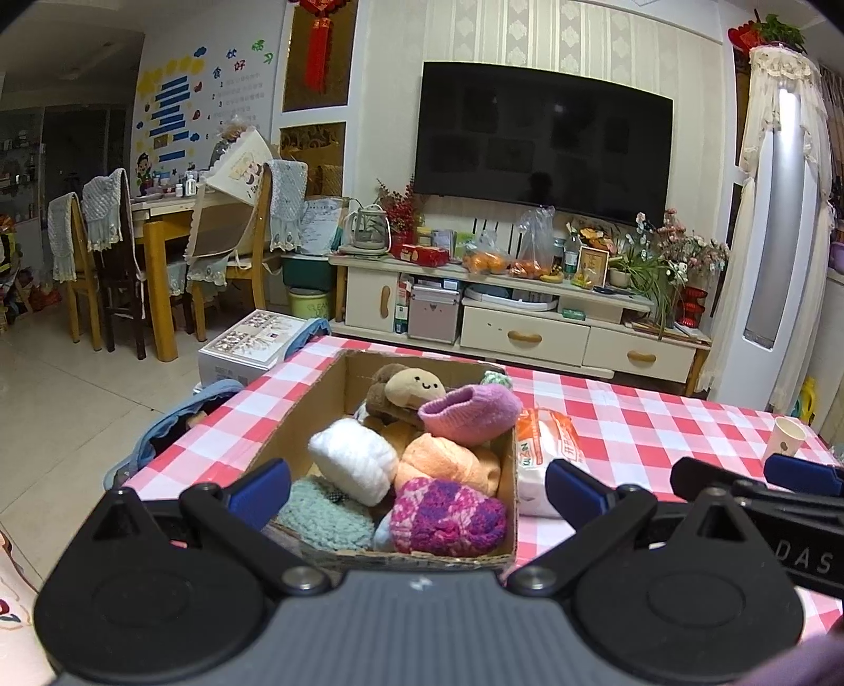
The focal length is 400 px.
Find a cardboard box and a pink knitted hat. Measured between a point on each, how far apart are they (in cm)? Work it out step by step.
Cardboard box: pixel (317, 393), depth ≈ 40.5 cm
Pink knitted hat: pixel (470, 415), depth ≈ 32.1 cm
Offset across the image ≈ 14.9 cm
Depth offset = 40.5 - 32.1 = 8.4 cm
Straight-line distance = √(offset across the image² + depth offset²) = √(14.9² + 8.4²) = 17.1 cm
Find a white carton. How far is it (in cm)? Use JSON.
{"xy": [253, 343], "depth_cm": 71.8}
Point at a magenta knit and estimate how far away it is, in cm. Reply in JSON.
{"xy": [449, 517], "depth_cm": 25.4}
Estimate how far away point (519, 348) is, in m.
1.54
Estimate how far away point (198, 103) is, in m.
1.71
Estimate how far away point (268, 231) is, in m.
1.50
